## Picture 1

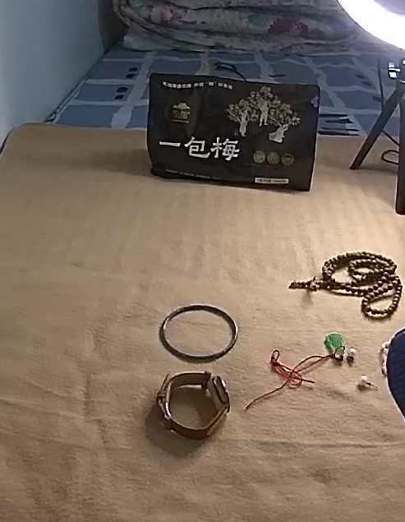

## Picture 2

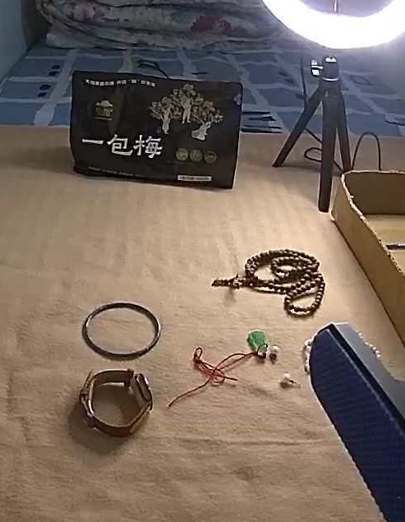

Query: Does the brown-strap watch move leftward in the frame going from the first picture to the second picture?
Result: yes
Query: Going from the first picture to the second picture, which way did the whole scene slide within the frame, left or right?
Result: left
